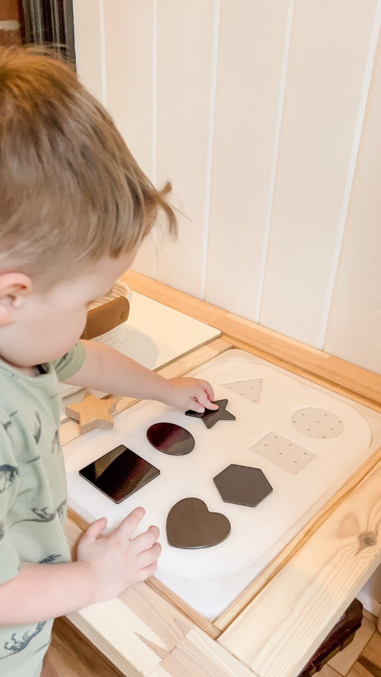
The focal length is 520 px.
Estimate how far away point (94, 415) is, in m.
0.667
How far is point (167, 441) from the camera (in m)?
0.654
